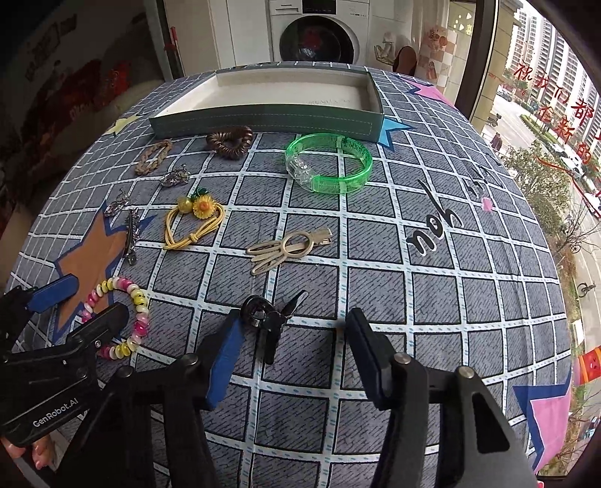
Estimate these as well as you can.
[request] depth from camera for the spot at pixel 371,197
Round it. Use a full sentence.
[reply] The camera sees the spot at pixel 371,197 at a depth of 17 cm.
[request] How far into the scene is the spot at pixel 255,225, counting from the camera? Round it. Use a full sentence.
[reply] From the viewpoint of this photo, the spot at pixel 255,225 is 16 cm away.
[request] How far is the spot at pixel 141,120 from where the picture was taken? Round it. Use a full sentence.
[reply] The camera is separated from the spot at pixel 141,120 by 31 cm.
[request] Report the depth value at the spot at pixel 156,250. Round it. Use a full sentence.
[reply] The z-distance from the camera to the spot at pixel 156,250 is 15 cm.
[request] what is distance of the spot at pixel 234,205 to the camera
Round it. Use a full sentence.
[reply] The camera sees the spot at pixel 234,205 at a depth of 17 cm.
